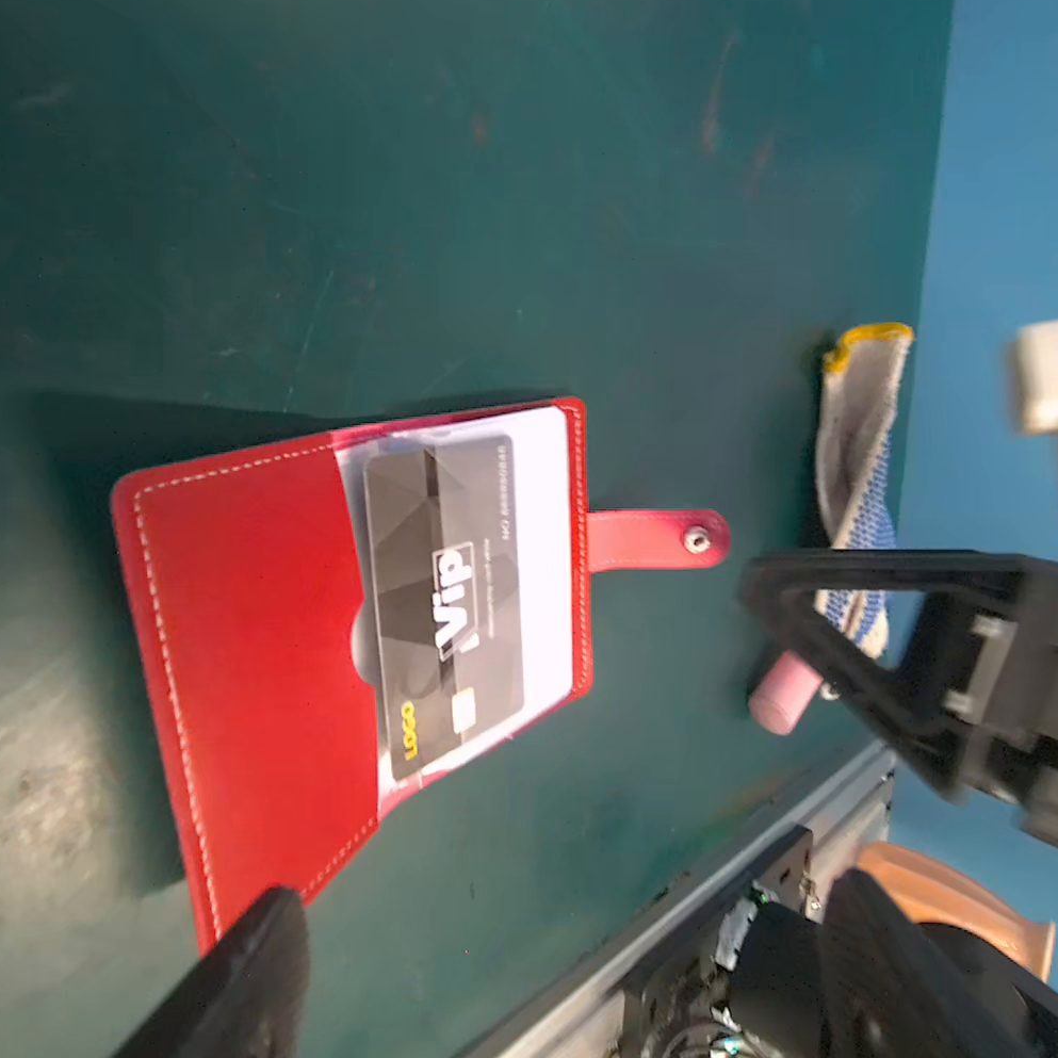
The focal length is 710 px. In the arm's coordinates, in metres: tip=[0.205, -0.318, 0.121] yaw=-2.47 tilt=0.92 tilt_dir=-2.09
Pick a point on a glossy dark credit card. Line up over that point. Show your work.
Glossy dark credit card: pixel (445, 603)
Going straight down, the gripper lands at: (219, 671)
Error right in the image ≈ 0.064 m
Error up in the image ≈ -0.003 m
Image right, in the arm's axes = (cos(yaw), sin(yaw)) = (cos(-2.47), sin(-2.47)) = (-0.783, -0.622)
Image up, in the arm's axes = (-sin(yaw), cos(yaw)) = (0.622, -0.783)
Move = error right * image right + error up * image up = 0.064 * (-0.783, -0.622) + (-0.003) * (0.622, -0.783) = (-0.052, -0.037) m
Goal = tip + move = (0.205, -0.318) + (-0.052, -0.037) = (0.153, -0.355) m
Length of the move = sqrt((-0.052)^2 + (-0.037)^2) = 0.064 m
Already lined up (within 0.02 m)? 0.064 >= 0.02, so no
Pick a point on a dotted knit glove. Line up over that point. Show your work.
Dotted knit glove: pixel (863, 458)
Going straight down, the gripper lands at: (219, 671)
Error right in the image ≈ 0.329 m
Error up in the image ≈ 0.008 m
Image right, in the arm's axes = (cos(yaw), sin(yaw)) = (cos(-2.47), sin(-2.47)) = (-0.783, -0.622)
Image up, in the arm's axes = (-sin(yaw), cos(yaw)) = (0.622, -0.783)
Move = error right * image right + error up * image up = 0.329 * (-0.783, -0.622) + 0.008 * (0.622, -0.783) = (-0.253, -0.211) m
Goal = tip + move = (0.205, -0.318) + (-0.253, -0.211) = (-0.048, -0.529) m
Length of the move = sqrt((-0.253)^2 + (-0.211)^2) = 0.329 m
Already lined up (within 0.02 m)? 0.329 >= 0.02, so no
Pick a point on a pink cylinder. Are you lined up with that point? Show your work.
Pink cylinder: pixel (785, 696)
Going straight down, the gripper lands at: (219, 671)
Error right in the image ≈ 0.286 m
Error up in the image ≈ -0.108 m
Image right, in the arm's axes = (cos(yaw), sin(yaw)) = (cos(-2.47), sin(-2.47)) = (-0.783, -0.622)
Image up, in the arm's axes = (-sin(yaw), cos(yaw)) = (0.622, -0.783)
Move = error right * image right + error up * image up = 0.286 * (-0.783, -0.622) + (-0.108) * (0.622, -0.783) = (-0.291, -0.093) m
Goal = tip + move = (0.205, -0.318) + (-0.291, -0.093) = (-0.086, -0.411) m
Length of the move = sqrt((-0.291)^2 + (-0.093)^2) = 0.305 m
Lined up (within 0.02 m)? 0.305 >= 0.02, so no
